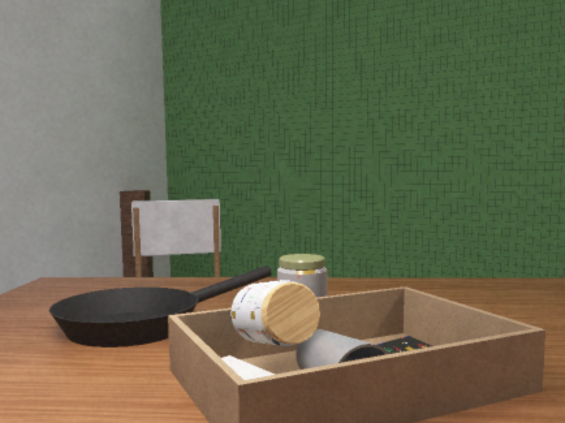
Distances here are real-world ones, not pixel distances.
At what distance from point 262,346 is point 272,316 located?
17.1cm

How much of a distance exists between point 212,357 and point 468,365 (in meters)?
0.275

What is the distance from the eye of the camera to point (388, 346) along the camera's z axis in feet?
2.397

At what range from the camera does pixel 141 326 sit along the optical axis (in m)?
0.821

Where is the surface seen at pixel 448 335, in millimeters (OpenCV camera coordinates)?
(233, 175, 790)

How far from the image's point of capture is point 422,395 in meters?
0.584

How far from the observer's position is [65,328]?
841 mm

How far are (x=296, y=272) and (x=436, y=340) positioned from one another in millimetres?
228

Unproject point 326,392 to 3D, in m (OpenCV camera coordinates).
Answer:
(0.042, 0.174, 0.533)

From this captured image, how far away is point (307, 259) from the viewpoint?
0.874 m

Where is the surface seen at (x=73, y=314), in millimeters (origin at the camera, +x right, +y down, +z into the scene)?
(-358, 178, 949)

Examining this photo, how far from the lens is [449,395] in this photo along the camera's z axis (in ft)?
1.969

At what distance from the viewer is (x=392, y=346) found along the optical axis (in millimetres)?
729

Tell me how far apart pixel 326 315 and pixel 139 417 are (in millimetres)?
321

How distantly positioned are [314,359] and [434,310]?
0.900 ft

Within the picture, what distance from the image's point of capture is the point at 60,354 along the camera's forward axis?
0.799m

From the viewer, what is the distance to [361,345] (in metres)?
0.578
